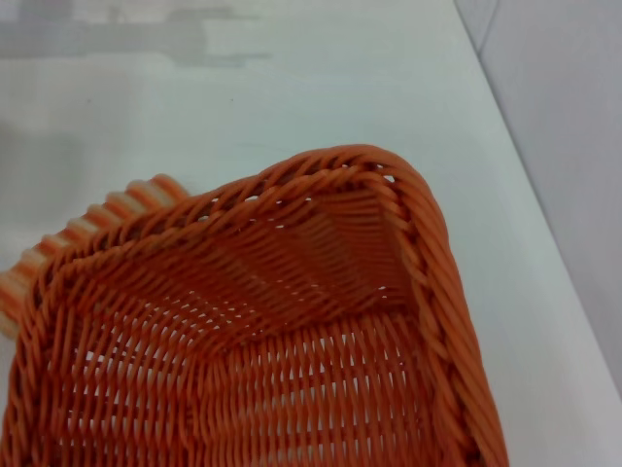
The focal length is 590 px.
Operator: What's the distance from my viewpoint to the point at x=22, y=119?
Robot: 46.9 centimeters
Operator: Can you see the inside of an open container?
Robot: Yes, I can see the inside of one.
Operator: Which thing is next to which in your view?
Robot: A ridged tan and orange object is next to the woven basket.
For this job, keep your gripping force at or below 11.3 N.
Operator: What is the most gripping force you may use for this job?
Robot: I may use at most 11.3 N of gripping force.
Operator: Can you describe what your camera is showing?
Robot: I see an empty-looking orange-red woven basket on a pale surface, with a ridged tan and orange object partly hidden behind it.
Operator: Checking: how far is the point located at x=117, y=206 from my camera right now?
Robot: 36.6 centimeters
